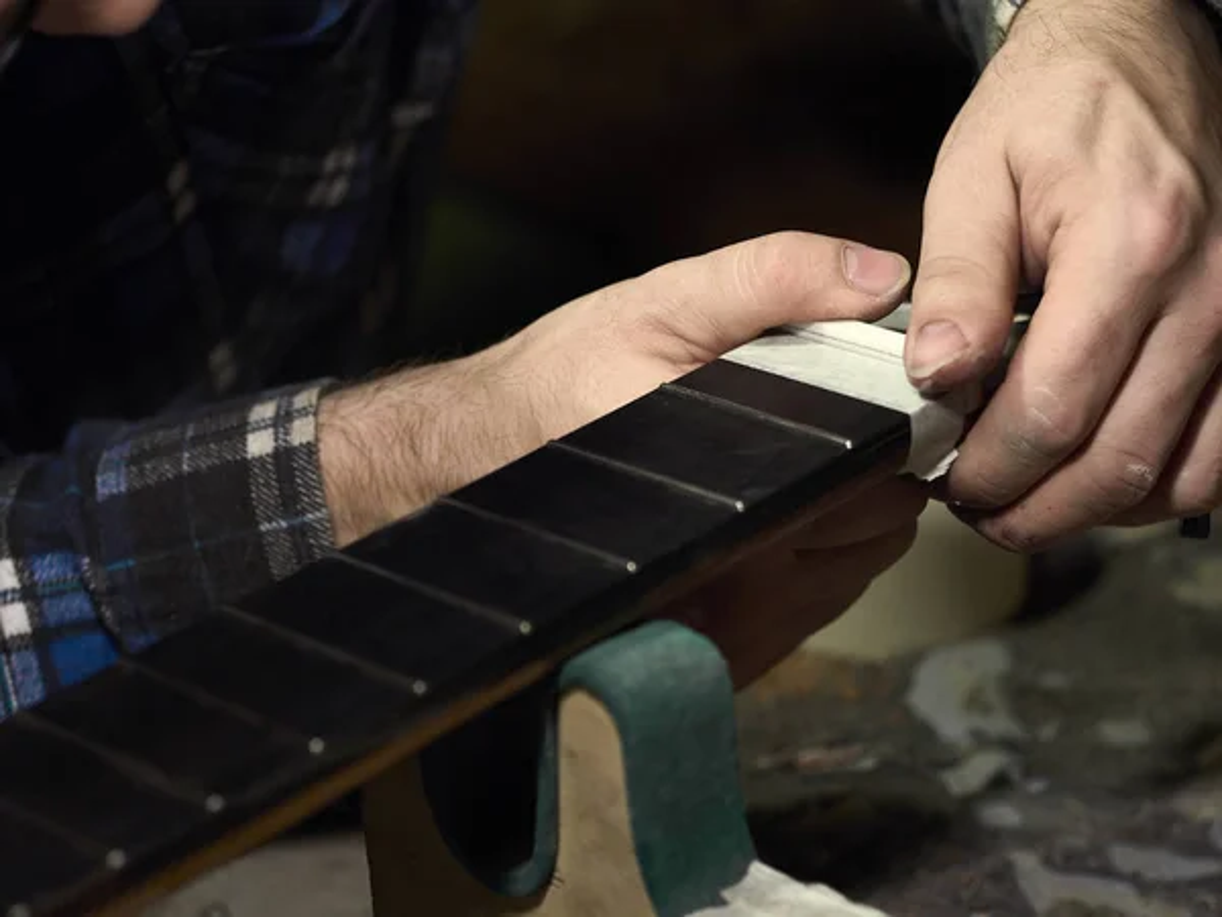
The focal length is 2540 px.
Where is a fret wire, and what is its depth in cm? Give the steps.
Position in the image: (330, 651)
Endpoints: (220, 606), (424, 691)
Size in pixels = sqrt((424 - 220)^2 + (691 - 606)^2) = 221 px
Actual size: about 4.9 cm
Depth = focal length * actual size / size in pixels = 2540 * 4.9 / 221 = 56.3 cm
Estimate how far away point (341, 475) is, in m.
0.803
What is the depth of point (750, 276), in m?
0.705
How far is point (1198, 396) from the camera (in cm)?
72.4
